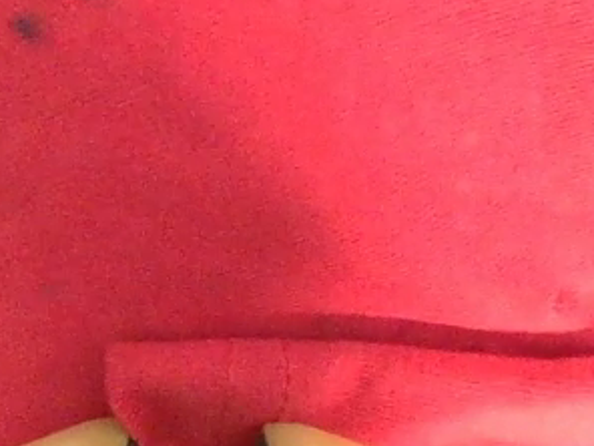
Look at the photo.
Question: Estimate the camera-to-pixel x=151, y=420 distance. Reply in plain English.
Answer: 3.4 inches.

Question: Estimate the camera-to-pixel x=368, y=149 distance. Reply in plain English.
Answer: 3.3 inches.

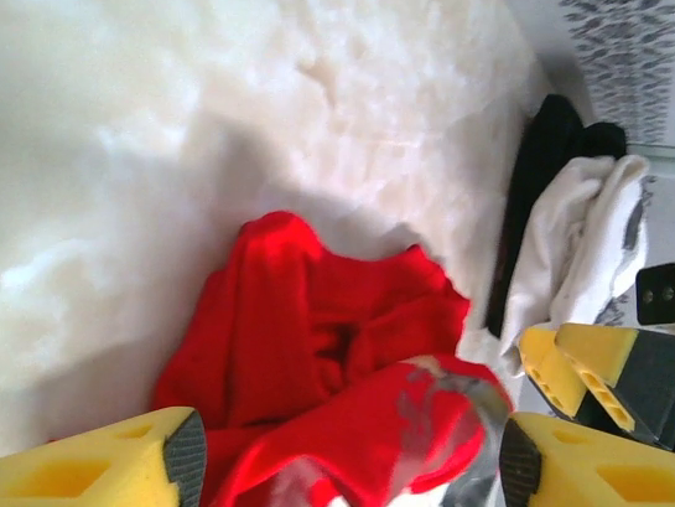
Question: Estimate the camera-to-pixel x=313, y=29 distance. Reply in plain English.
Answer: 7.0 inches.

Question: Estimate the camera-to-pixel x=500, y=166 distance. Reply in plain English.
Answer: 15.8 inches.

